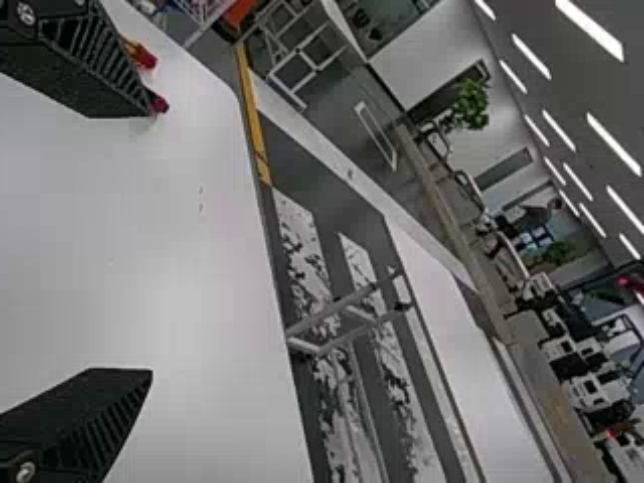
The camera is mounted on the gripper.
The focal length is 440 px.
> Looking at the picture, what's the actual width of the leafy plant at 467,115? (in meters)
About 0.623 m.
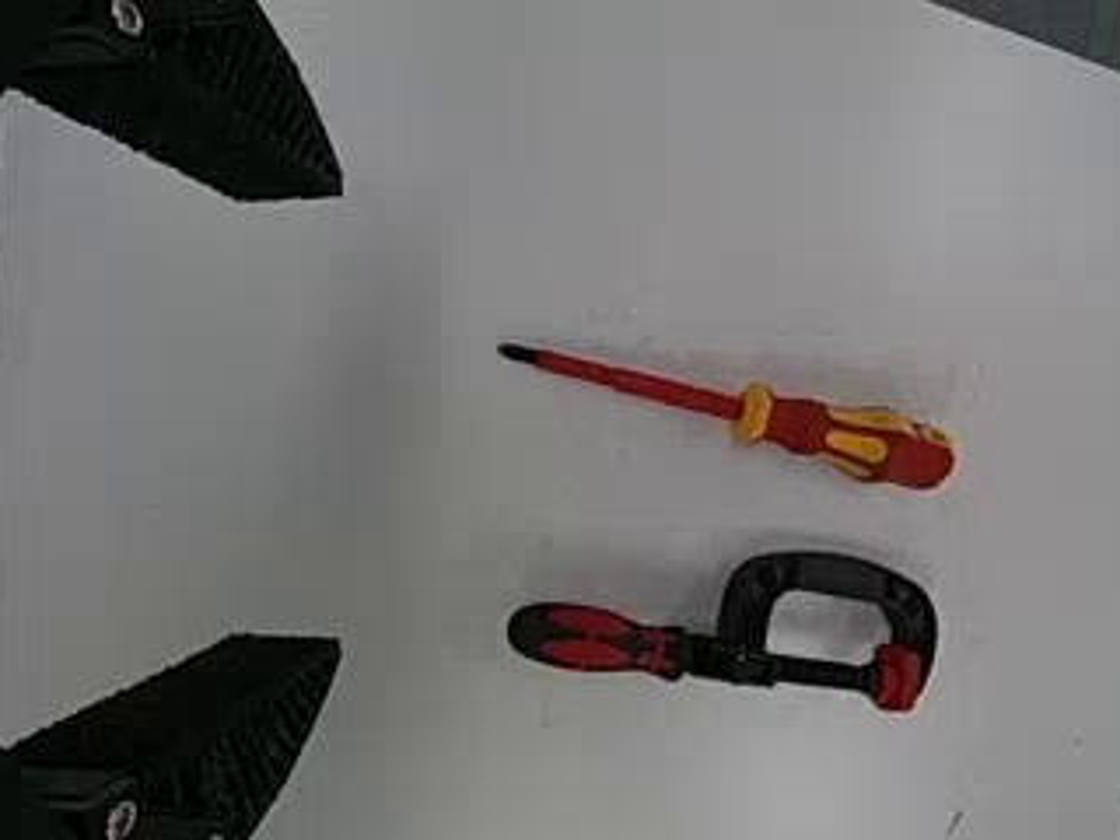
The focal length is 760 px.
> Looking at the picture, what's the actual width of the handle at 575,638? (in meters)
About 0.023 m.
